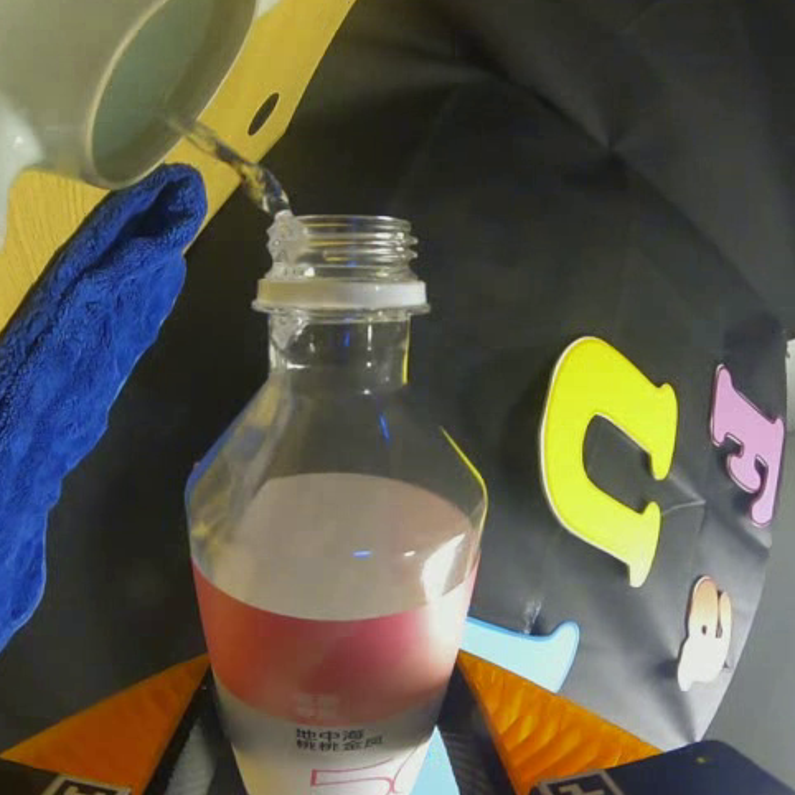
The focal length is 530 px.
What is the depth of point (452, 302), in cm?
61.8
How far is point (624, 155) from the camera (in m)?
0.582
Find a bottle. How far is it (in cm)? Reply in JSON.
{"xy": [333, 492], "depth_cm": 8.1}
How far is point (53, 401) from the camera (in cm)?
22.7
